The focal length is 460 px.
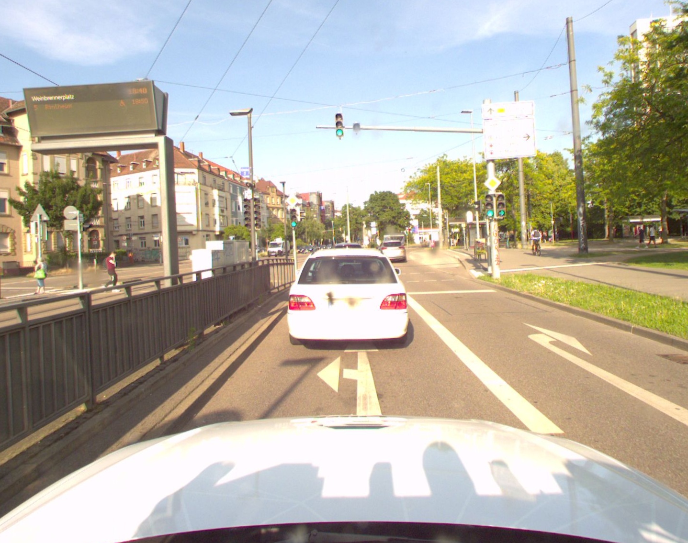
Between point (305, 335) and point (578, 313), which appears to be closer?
point (305, 335)

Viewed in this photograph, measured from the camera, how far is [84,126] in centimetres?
577

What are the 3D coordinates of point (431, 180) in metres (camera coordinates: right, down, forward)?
(12.07, -12.56, 64.00)

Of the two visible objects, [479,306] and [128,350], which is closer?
[128,350]

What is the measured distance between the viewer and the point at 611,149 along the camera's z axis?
20.1 meters

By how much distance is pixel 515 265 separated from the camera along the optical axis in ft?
71.9

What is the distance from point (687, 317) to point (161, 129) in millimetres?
8503

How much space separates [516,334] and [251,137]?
750 cm

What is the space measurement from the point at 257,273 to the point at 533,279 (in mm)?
9108

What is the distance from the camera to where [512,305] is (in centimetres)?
1090

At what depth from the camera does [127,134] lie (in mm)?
5878

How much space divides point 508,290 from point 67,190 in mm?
38369

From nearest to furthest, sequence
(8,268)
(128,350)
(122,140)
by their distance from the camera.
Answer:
(128,350) → (122,140) → (8,268)

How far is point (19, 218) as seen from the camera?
1761 inches

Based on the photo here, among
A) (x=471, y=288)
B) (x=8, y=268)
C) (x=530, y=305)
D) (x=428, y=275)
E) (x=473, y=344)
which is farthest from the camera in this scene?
(x=8, y=268)

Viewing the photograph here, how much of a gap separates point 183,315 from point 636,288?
415 inches

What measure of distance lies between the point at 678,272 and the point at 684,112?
458 centimetres

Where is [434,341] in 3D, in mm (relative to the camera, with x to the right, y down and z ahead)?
(1402, 1058, 7338)

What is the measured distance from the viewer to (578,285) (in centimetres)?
1242

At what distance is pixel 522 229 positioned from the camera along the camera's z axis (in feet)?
153

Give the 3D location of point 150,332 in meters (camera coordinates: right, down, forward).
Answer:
(-2.07, 0.63, 5.00)

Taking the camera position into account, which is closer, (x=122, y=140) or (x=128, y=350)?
(x=128, y=350)

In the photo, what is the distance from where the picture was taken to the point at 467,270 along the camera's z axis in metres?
21.9
